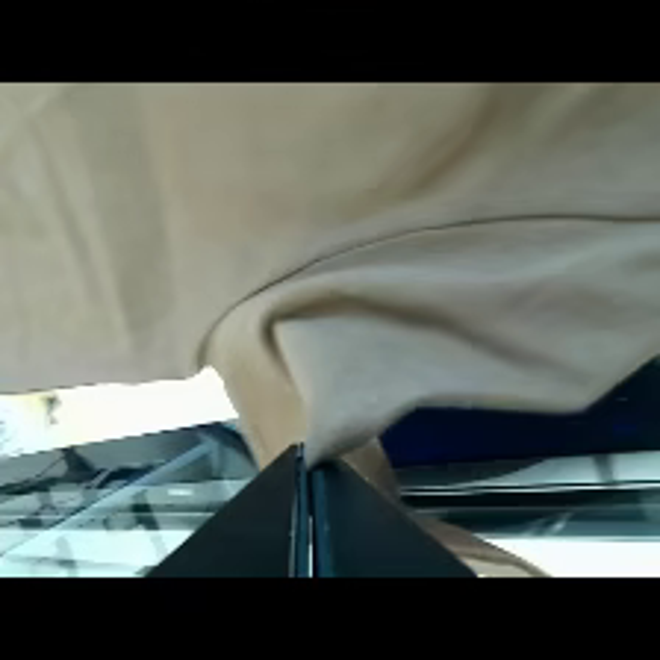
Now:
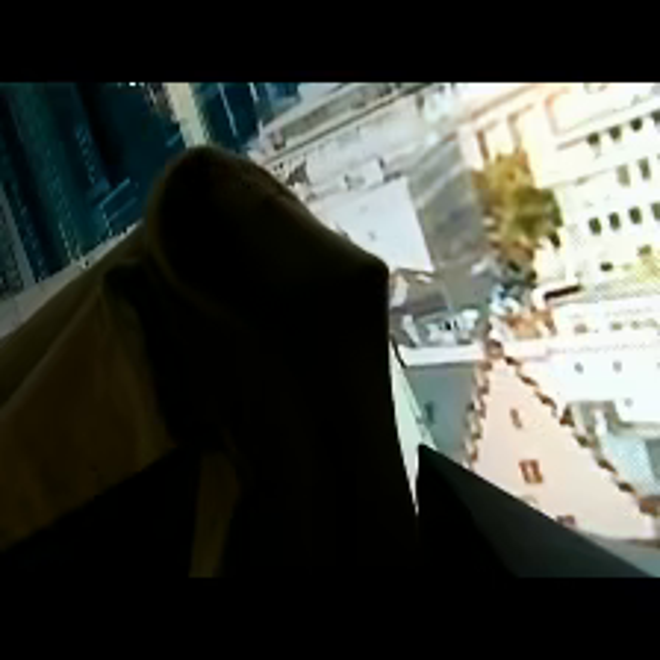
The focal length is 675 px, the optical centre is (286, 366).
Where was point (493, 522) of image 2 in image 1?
on the gripper
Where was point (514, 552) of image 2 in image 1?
on the gripper
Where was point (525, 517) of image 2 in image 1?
on the gripper
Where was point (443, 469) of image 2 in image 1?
on the gripper
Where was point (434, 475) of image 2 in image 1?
on the gripper
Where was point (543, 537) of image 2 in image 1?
on the gripper
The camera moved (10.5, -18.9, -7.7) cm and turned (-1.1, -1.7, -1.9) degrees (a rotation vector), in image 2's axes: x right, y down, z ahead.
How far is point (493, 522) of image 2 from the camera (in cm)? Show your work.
Same point in image 1: it moves with the camera, so can't triangulate
Depth by eye ~ 12.2 cm
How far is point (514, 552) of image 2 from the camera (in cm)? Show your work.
Same point in image 1: it moves with the camera, so can't triangulate
Depth by eye ~ 11.2 cm
